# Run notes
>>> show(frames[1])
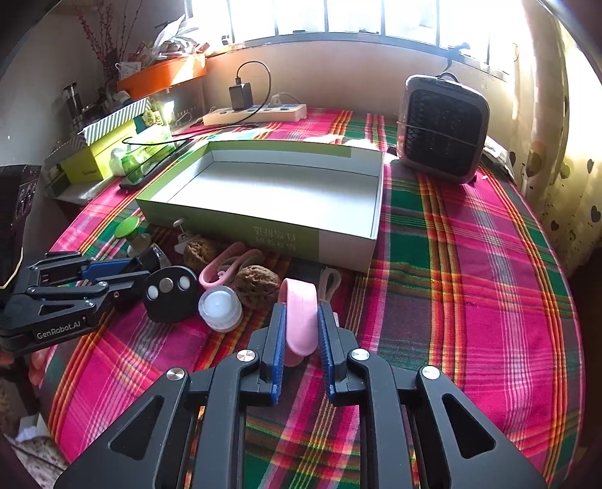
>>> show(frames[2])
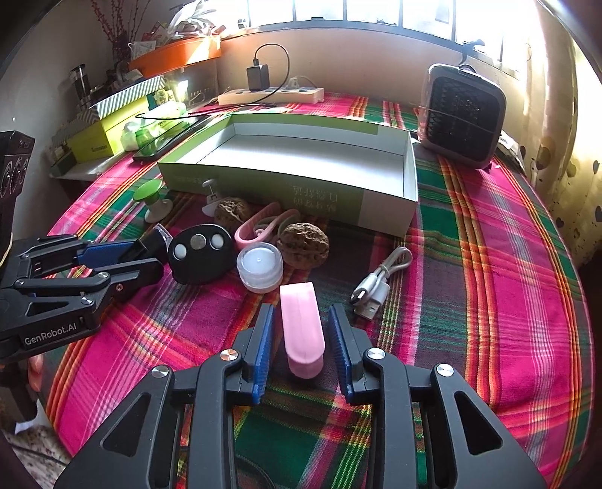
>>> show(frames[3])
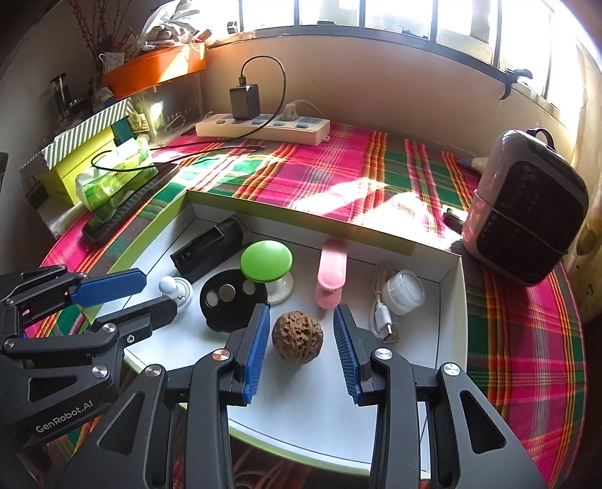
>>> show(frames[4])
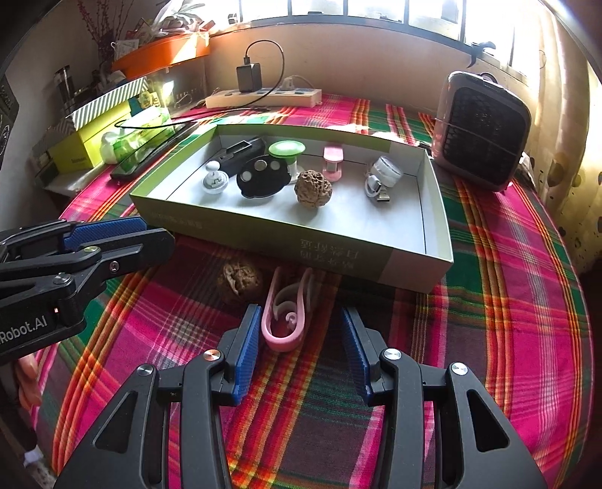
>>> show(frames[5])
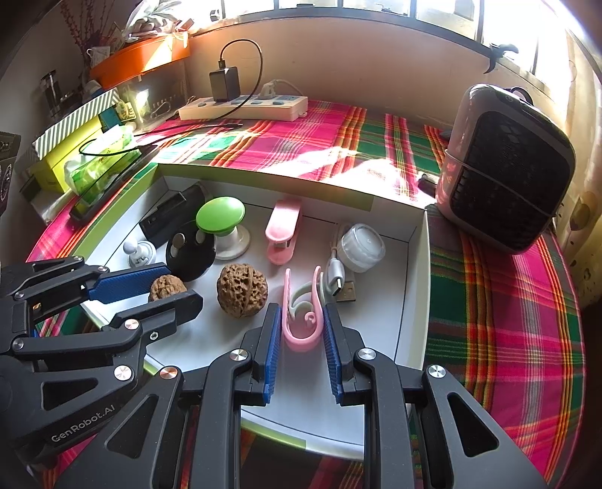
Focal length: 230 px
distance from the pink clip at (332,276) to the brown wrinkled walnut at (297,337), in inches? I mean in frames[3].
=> The distance separating the pink clip at (332,276) and the brown wrinkled walnut at (297,337) is roughly 1.8in.
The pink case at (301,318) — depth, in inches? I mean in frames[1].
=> Seen from the camera, the pink case at (301,318) lies at a depth of 4.7in.
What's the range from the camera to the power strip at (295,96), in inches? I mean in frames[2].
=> The distance from the camera to the power strip at (295,96) is 16.1in.
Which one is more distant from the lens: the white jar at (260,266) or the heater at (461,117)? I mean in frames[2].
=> Seen from the camera, of the white jar at (260,266) and the heater at (461,117) the further one is the heater.
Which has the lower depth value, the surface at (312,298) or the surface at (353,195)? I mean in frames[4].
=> In the depth comparison of the surface at (312,298) and the surface at (353,195), the closer one is the surface at (312,298).
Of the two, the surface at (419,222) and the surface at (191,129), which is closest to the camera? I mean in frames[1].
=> Of the two, the surface at (419,222) and the surface at (191,129), the one nearest the camera is the surface at (419,222).
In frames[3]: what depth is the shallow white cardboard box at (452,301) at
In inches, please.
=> Looking through the camera, the shallow white cardboard box at (452,301) is about 5.2in away.
